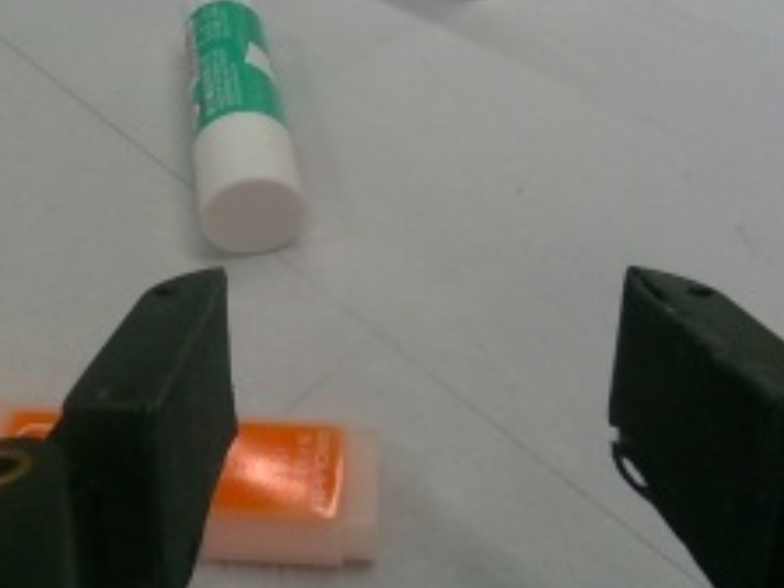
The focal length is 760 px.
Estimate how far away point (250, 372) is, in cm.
17.3
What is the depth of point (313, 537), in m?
0.135
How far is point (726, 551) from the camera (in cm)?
7.7
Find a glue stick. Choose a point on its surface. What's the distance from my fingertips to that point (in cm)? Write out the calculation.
Where the fingertips would meet: at (415, 326), depth ≈ 11.2 cm
Glue stick: at (250, 201), depth ≈ 18.1 cm
Forward = object depth - fingertip depth = 18.1 - 11.2 = 6.9 cm
Right of the fingertips ≈ -3.4 cm
Down from the fingertips ≈ -2.6 cm
Distance = √(forward² + right² + down²) = √(6.9² + (-3.4)² + (-2.6)²) = 8.1 cm
